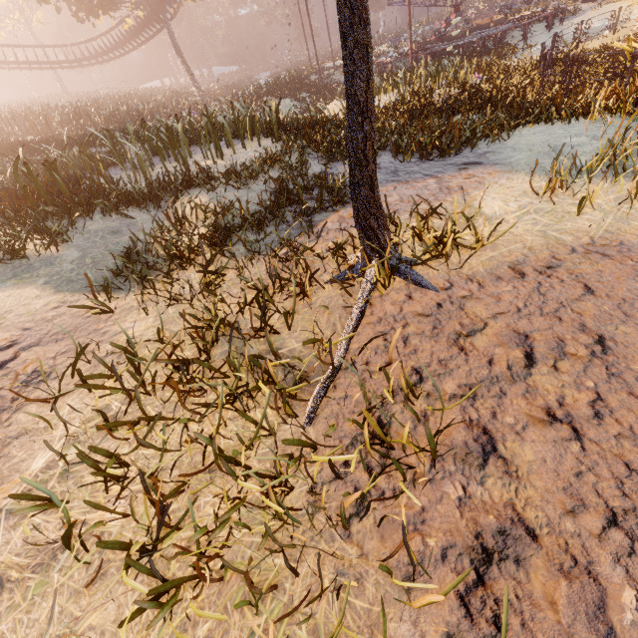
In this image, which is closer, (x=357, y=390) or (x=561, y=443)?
(x=561, y=443)

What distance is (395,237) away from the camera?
11.3ft

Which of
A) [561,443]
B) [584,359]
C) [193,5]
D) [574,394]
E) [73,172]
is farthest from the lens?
[193,5]

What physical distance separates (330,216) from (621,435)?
144 inches

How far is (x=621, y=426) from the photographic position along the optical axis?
66.2 inches

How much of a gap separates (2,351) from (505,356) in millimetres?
4146

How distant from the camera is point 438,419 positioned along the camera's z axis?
1.92 metres

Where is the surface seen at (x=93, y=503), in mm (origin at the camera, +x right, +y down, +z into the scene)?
(-1158, 949, 1637)

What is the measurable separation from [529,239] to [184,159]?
22.6 feet

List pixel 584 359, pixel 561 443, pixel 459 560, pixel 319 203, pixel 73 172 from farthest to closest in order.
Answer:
pixel 73 172
pixel 319 203
pixel 584 359
pixel 561 443
pixel 459 560

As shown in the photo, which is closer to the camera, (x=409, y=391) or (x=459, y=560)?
(x=459, y=560)

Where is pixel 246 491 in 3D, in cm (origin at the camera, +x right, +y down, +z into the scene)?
(-38, 91, 169)

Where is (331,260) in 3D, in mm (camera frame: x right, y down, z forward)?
(137, -643, 3520)

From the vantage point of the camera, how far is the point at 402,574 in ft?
4.62

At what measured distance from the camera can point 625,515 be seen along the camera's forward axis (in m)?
1.41

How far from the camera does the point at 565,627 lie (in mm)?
1202

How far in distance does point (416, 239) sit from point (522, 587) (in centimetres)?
296

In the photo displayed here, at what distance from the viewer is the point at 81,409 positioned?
7.64ft

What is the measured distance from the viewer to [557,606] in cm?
125

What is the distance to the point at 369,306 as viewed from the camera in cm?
283

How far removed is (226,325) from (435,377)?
1712mm

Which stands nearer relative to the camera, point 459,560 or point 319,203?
point 459,560

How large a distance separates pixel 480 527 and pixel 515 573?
0.19m
